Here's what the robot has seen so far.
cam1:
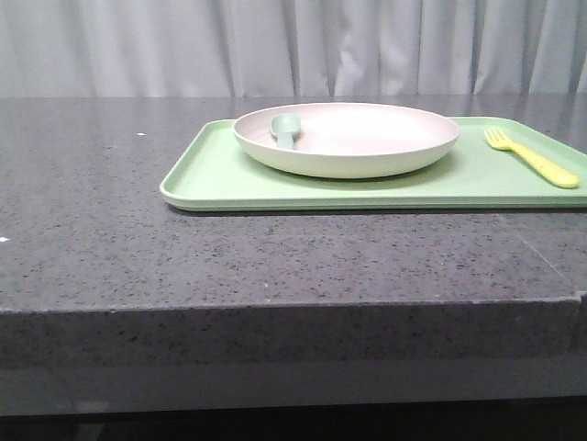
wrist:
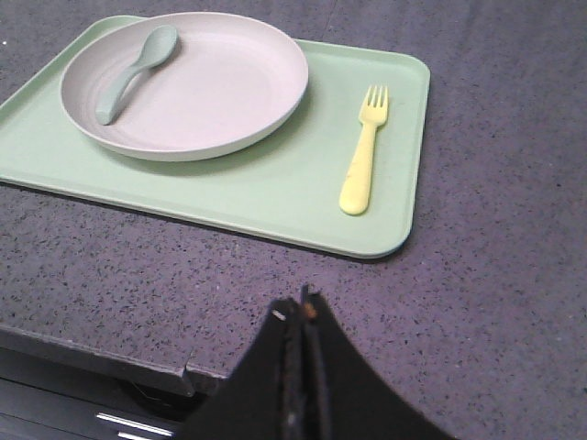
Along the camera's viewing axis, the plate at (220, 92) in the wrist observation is 44cm out.
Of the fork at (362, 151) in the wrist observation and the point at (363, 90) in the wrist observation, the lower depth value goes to the fork at (362, 151) in the wrist observation.
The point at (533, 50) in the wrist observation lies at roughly 50cm from the camera.
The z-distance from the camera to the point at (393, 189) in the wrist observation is 36cm.
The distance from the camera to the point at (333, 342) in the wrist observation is 9cm.
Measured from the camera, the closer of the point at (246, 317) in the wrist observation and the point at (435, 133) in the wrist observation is the point at (246, 317) in the wrist observation.
